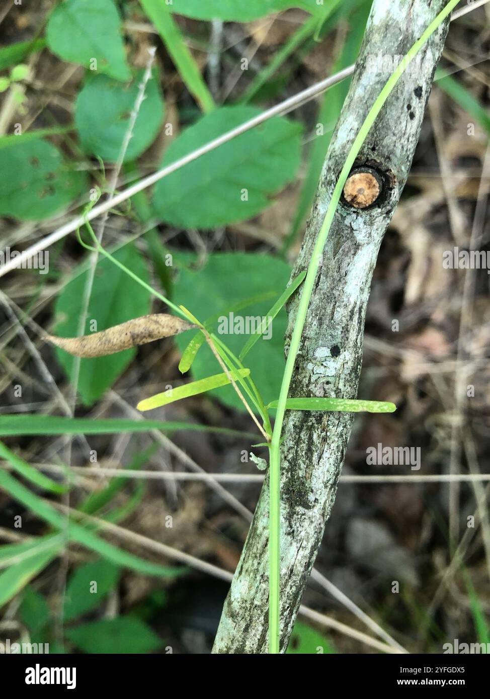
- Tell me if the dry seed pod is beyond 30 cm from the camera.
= No
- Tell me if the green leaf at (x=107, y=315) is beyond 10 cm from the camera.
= Yes
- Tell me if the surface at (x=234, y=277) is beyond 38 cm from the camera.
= No
